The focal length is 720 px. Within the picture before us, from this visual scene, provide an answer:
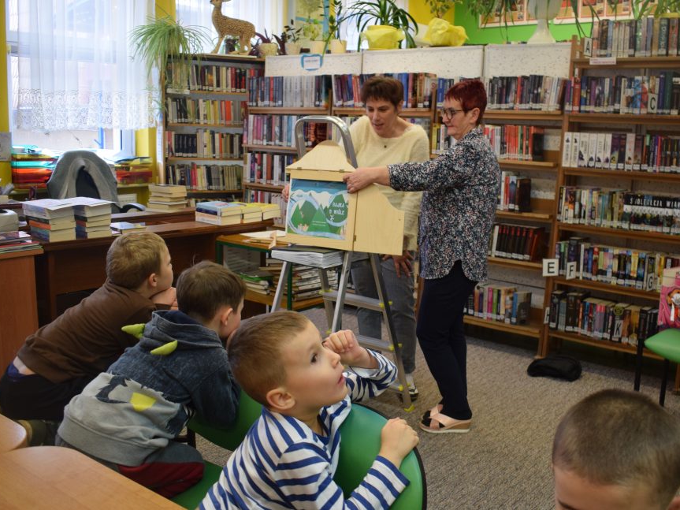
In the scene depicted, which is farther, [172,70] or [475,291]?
[172,70]

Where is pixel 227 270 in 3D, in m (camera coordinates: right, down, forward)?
(-0.32, 0.04, 2.05)

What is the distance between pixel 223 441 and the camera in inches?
72.9

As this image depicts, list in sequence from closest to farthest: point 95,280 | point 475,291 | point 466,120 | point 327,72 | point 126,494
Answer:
point 126,494 → point 466,120 → point 95,280 → point 475,291 → point 327,72

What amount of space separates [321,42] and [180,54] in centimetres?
117

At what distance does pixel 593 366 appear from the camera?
430 cm

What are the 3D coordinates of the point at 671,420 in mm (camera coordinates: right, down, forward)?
(457, 228, 969)

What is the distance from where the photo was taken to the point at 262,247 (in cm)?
406

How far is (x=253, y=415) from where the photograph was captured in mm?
1743

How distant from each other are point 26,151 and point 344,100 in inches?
99.2

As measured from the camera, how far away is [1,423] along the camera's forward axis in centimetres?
155

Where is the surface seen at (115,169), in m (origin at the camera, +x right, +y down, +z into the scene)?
(-1.92, -0.73, 6.27)

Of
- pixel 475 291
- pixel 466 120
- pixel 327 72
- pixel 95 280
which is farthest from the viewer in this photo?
pixel 327 72

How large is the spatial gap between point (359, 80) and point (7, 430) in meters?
4.16

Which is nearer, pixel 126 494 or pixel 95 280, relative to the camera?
pixel 126 494

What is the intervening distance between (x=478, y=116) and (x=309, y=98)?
282cm

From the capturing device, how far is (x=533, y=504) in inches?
106

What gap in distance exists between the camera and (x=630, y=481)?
3.05ft

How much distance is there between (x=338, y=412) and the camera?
4.83 feet

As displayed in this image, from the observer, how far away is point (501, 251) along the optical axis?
4.58m

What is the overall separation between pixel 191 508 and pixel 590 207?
3178mm

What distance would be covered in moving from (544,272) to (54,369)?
9.72 feet

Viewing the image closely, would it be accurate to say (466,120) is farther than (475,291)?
No
